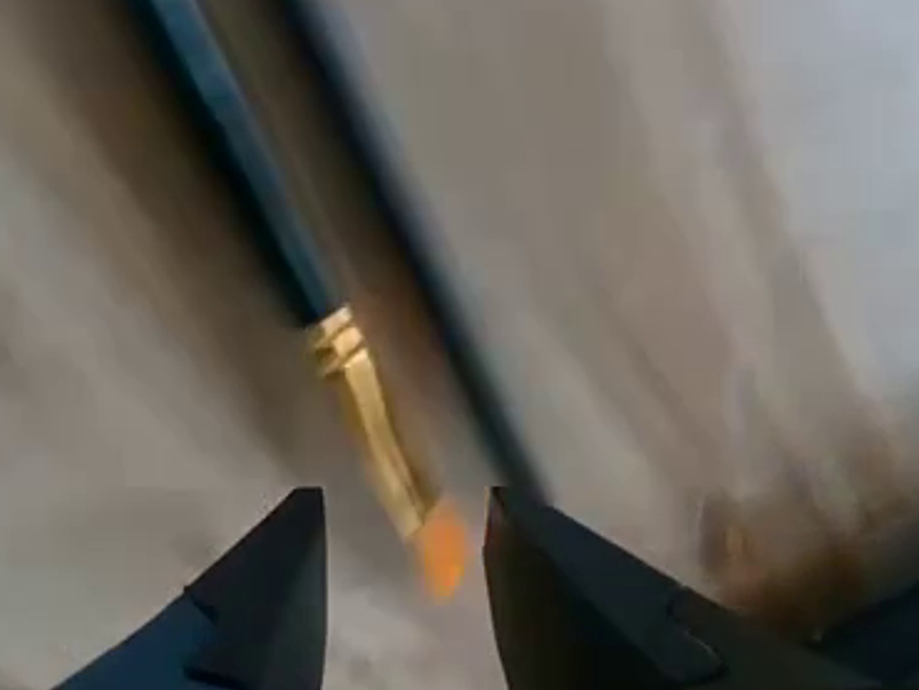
[request] What's the approach-axis offset to the paintbrush from the fingertips? [centimetres] Leave out the unit.
[reply] 2.1
[request] What's the left-right separation from the fingertips to the paintbrush? [centimetres] Leave out the unit. Use signs: + is right.
[reply] +0.2
